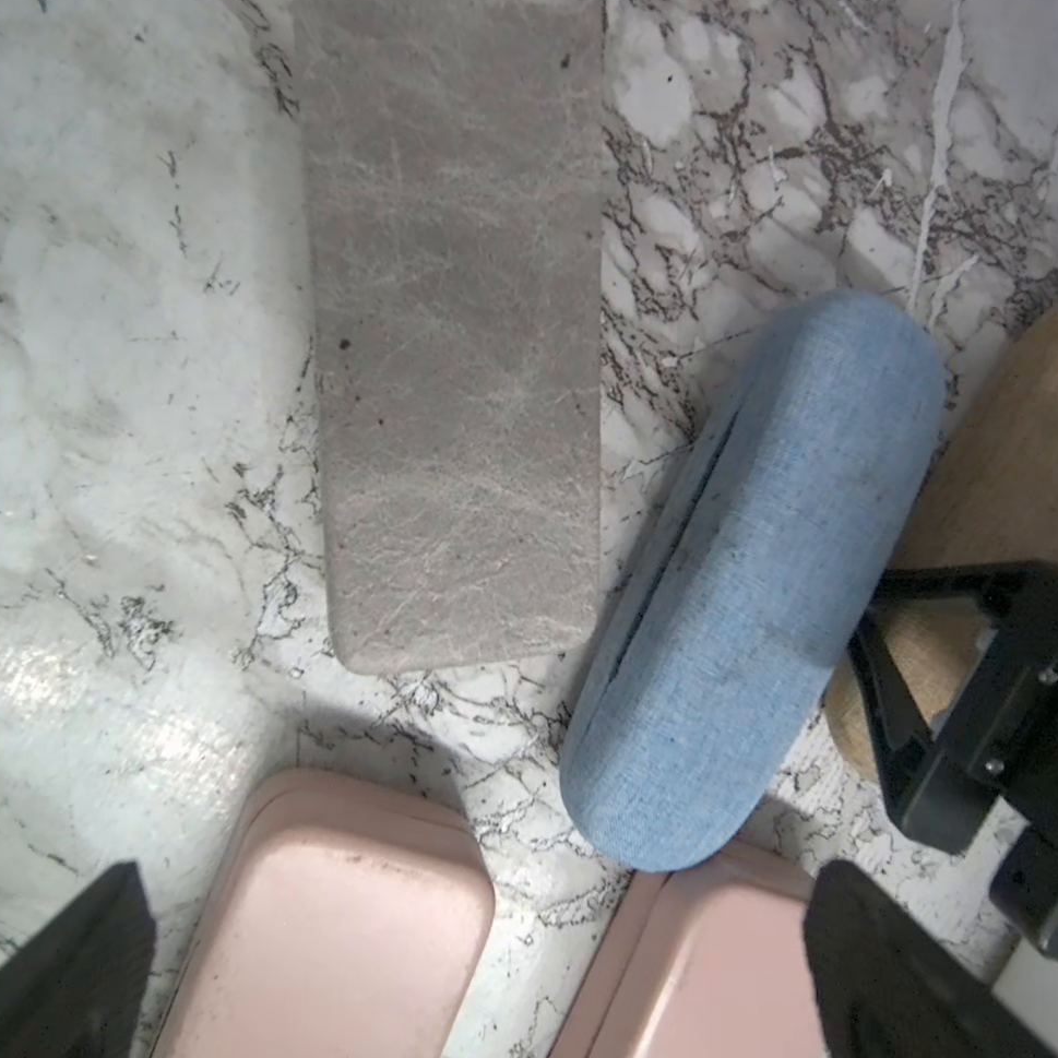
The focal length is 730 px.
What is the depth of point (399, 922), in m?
0.18
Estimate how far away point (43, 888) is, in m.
0.19
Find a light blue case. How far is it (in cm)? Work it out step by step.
Pixel: (780, 524)
Edge pixels: (618, 859), (887, 303)
Apparent span = √((887 − 618)² + (859 − 303)²) = 618 px
Physical span ≈ 15.2 cm
Distance = focal length × physical span / apparent span = 730 × 15.2 / 618 = 18.0 cm
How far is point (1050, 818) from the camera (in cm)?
13.7
